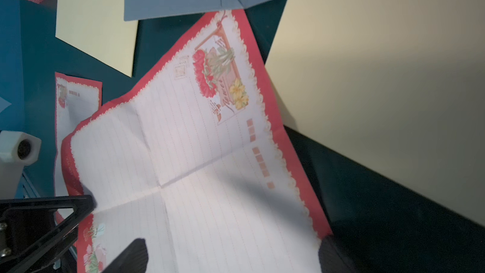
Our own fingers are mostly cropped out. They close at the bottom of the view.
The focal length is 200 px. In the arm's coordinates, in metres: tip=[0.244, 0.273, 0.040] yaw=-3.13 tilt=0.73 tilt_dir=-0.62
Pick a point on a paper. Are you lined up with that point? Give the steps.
Paper: pixel (183, 158)
Where the gripper would land, going straight down: (258, 226)
Offset right in the image ≈ -0.062 m
Offset up in the image ≈ 0.032 m
Image right, in the arm's axes = (cos(yaw), sin(yaw)) = (cos(-3.13), sin(-3.13)) = (-1.000, -0.012)
Image up, in the arm's axes = (-sin(yaw), cos(yaw)) = (0.012, -1.000)
Move = offset right × image right + offset up × image up = -0.062 × (-1.000, -0.012) + 0.032 × (0.012, -1.000) = (0.062, -0.031) m
Target = tip + move = (0.244, 0.273) + (0.062, -0.031) = (0.306, 0.242) m
Distance to move = √(0.062² + (-0.031)²) = 0.069 m
Lined up (within 0.02 m)? 0.069 ≥ 0.02, so no
